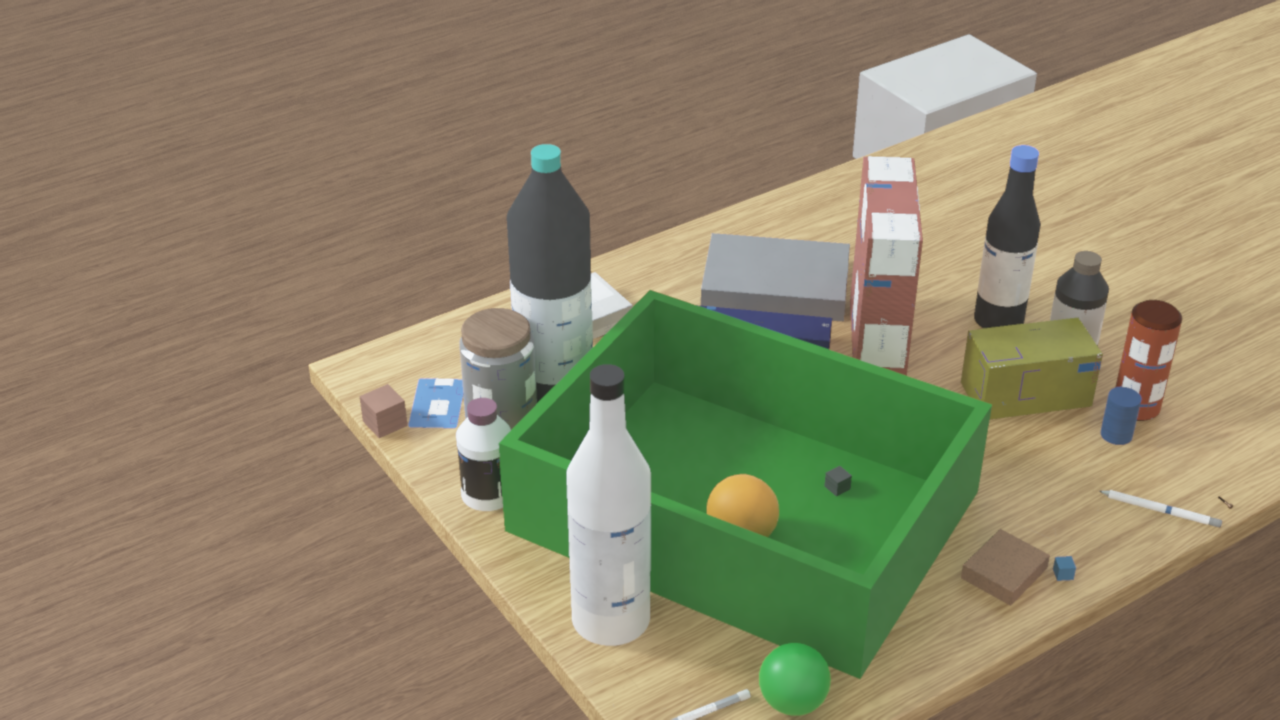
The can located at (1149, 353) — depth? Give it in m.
1.85 m

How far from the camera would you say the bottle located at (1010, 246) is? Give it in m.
1.96 m

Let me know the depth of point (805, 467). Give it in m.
1.85 m

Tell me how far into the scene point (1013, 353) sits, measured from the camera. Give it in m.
1.88 m

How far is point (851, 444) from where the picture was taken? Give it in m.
1.86 m

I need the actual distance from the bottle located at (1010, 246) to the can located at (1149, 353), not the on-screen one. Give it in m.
0.21 m

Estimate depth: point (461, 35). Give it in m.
4.19 m

